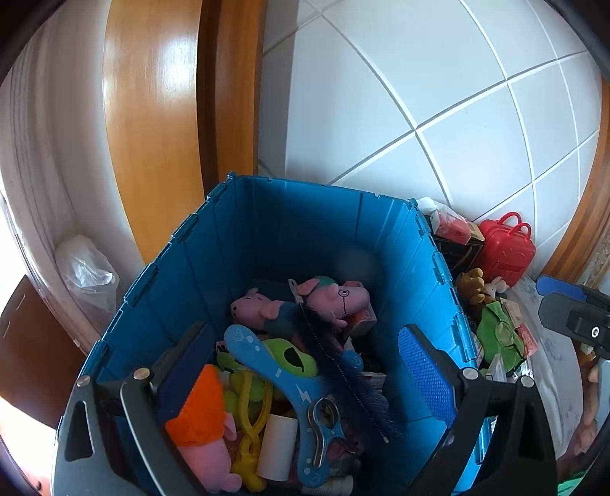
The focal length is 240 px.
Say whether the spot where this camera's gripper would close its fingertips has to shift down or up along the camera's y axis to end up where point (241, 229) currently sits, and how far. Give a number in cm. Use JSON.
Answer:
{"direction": "up", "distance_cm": 9.9}

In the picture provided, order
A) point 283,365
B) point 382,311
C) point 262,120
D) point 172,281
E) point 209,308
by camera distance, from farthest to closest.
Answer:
point 262,120, point 382,311, point 209,308, point 283,365, point 172,281

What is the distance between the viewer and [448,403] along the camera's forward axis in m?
0.057

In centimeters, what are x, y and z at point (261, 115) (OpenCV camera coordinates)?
(-11.5, -38.1, 53.3)

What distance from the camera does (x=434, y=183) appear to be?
0.632 metres

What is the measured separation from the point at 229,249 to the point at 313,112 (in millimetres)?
410

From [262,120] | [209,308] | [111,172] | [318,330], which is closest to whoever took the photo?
[209,308]

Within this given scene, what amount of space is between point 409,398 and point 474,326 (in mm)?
395

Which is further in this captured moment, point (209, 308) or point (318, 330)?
point (318, 330)

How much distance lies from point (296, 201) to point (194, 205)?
0.885ft

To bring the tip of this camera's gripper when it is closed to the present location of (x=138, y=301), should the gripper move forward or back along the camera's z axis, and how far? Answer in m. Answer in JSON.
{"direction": "forward", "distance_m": 0.084}

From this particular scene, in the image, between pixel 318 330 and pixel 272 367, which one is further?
pixel 318 330

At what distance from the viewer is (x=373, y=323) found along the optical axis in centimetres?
48.7

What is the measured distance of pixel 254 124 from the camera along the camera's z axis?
1.541ft

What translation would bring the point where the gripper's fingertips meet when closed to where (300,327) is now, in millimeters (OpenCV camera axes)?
(-7, 97, 304)

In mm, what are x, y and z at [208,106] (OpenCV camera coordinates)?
(-218, -346, 418)

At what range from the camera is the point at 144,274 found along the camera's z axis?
0.230 metres

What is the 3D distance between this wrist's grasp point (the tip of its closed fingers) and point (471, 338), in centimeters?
21.1

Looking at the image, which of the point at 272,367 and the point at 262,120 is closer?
the point at 272,367

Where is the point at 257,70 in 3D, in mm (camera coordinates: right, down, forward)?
(-103, -417, 390)

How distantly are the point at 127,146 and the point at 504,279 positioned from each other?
130.1 cm

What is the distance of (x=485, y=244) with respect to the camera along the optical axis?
2.031 feet

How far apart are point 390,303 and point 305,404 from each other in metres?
0.261

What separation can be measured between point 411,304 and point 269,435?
0.296 m

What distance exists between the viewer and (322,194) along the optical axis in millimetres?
482

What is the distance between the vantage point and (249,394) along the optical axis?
0.900ft

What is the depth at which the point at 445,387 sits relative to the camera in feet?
0.204
